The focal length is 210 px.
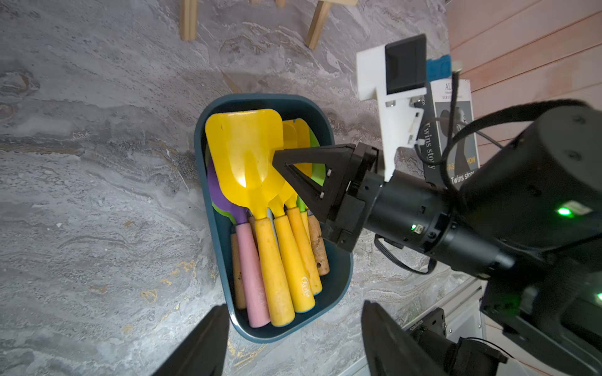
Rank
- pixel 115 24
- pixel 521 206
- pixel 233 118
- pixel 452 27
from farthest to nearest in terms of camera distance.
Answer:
1. pixel 452 27
2. pixel 115 24
3. pixel 233 118
4. pixel 521 206

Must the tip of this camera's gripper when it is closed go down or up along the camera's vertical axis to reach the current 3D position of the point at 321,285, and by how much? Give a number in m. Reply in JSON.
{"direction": "down", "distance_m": 0.057}

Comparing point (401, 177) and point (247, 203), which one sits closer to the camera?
point (401, 177)

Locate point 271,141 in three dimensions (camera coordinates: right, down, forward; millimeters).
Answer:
(-24, -47, 208)

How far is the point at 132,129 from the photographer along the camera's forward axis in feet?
0.72

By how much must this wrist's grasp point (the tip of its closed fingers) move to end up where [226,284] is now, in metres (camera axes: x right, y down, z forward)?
(-0.065, 0.031, 0.103)

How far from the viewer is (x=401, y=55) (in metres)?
0.14

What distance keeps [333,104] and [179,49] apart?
226 mm

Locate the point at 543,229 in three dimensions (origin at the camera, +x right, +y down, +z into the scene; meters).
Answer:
(0.119, 0.017, 0.101)

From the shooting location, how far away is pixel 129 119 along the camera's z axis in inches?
8.61

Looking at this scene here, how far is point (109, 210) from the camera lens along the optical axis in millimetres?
209

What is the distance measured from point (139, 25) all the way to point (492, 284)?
1.293 feet

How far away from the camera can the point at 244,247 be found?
0.23 m

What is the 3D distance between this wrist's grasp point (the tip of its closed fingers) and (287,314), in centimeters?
13.5

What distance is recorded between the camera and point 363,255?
0.38 m

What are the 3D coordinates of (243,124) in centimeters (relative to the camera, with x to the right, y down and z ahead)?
(-4.8, -5.8, 19.3)

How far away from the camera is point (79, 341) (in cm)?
19.5

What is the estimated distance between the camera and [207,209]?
19.4 cm

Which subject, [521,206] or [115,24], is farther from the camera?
[115,24]

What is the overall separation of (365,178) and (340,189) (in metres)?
0.03

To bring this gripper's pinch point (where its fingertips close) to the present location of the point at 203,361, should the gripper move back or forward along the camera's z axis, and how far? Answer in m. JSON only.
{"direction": "back", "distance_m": 0.026}

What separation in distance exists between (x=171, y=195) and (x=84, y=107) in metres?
0.11

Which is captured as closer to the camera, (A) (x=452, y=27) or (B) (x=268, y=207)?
(B) (x=268, y=207)

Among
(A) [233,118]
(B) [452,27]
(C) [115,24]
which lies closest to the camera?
(A) [233,118]

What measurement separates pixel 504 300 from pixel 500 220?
2.77 inches

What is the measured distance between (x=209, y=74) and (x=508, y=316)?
0.35 m

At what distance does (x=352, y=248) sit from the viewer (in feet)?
0.54
